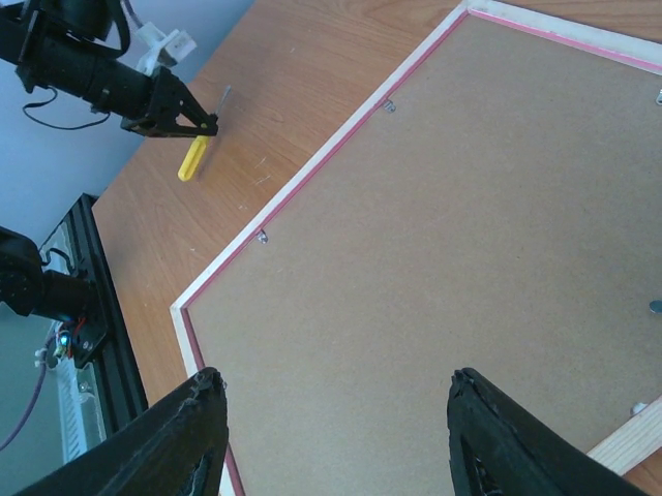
How far do you reckon the point at (143, 62) is from the point at (27, 457), in meters? Return JSON.

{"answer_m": 0.516}

What depth would a depth sensor at the camera report for the point at (143, 62), in meters? Return JSON.

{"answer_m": 0.489}

How far does the point at (362, 378) sit from the point at (238, 164), in meters? Return JSON.

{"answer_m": 0.328}

Camera distance of the point at (362, 378), in meters? Return JSON.

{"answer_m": 0.296}

Checking: how far is the point at (455, 36) from my camera right now, in meters? Return JSON.

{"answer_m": 0.388}

